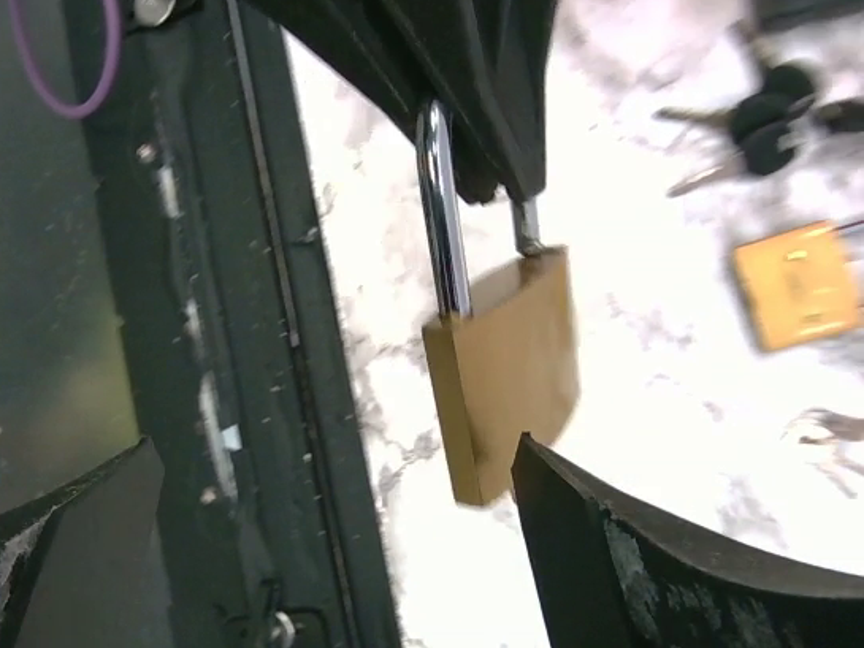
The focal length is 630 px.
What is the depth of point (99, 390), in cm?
44.7
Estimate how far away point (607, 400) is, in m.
0.35
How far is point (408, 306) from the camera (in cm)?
38.1
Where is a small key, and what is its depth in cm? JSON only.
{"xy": [766, 149], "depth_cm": 31.3}
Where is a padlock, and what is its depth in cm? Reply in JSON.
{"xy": [795, 276], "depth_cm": 30.9}
